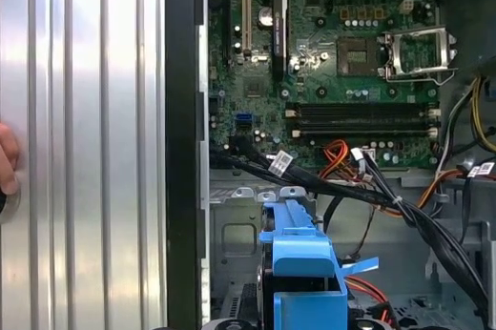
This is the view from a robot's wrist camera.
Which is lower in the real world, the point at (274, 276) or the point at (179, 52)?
The point at (179, 52).
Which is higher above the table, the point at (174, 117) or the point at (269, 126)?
The point at (174, 117).
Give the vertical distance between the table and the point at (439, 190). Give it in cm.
Around 3.6 centimeters.
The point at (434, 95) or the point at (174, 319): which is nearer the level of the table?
The point at (434, 95).
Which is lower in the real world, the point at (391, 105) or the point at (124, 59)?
The point at (124, 59).
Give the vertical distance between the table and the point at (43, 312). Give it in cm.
Around 0.0 centimeters.
